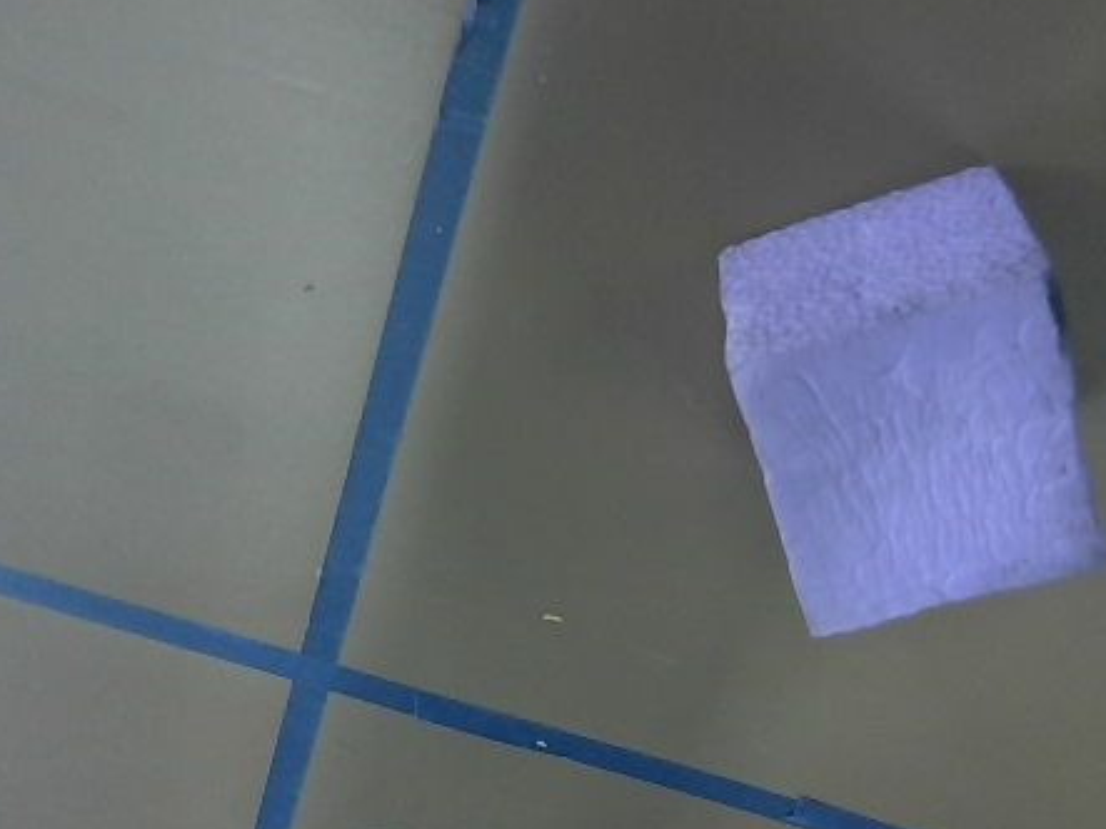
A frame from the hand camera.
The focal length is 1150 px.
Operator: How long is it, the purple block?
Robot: 8.0 centimetres.
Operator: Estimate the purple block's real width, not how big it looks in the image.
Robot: 5.3 centimetres.
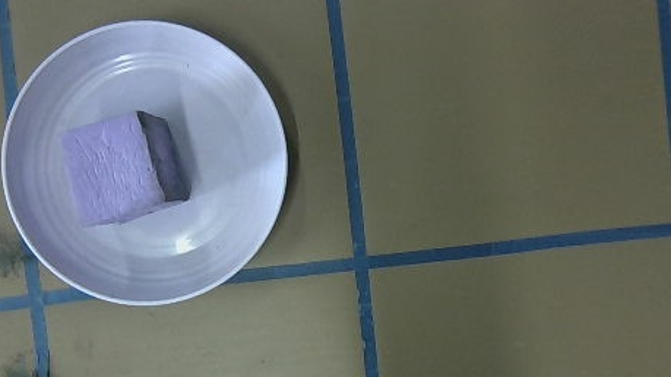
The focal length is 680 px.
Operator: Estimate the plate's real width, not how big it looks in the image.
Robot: 19.7 centimetres.
